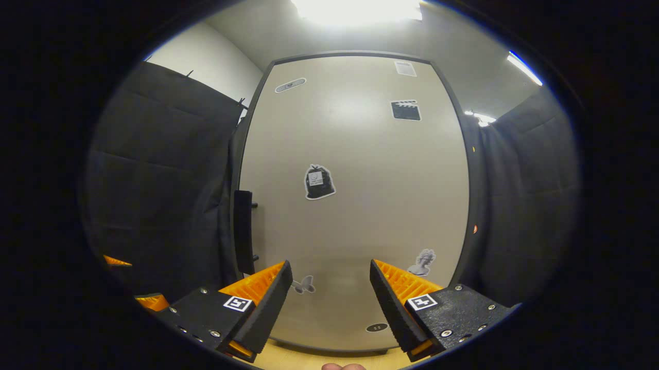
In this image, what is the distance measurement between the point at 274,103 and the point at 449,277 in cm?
45.0

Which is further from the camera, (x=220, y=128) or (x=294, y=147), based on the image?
(x=220, y=128)

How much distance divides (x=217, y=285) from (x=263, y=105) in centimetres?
105.1

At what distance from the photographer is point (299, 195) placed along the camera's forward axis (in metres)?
0.229

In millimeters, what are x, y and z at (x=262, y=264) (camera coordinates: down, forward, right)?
(144, 231, -112)

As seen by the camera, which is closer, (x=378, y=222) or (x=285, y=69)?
(x=378, y=222)

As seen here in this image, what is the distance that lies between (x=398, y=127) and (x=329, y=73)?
7.21 inches

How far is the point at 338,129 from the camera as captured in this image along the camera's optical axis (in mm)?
225

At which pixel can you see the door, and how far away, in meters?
(360, 216), 0.208 meters

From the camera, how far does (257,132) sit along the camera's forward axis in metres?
0.255

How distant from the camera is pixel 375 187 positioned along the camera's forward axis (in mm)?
207

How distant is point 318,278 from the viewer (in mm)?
212

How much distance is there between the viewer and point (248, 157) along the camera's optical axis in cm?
25.4

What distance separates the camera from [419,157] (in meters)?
0.195

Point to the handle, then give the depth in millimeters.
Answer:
(243, 232), 197 millimeters

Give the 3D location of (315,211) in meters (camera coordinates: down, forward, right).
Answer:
(0.036, 0.222, -0.021)

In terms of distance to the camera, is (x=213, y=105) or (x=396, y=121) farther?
(x=213, y=105)

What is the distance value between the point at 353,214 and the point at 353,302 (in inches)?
6.44

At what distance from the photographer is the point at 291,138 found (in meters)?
0.240
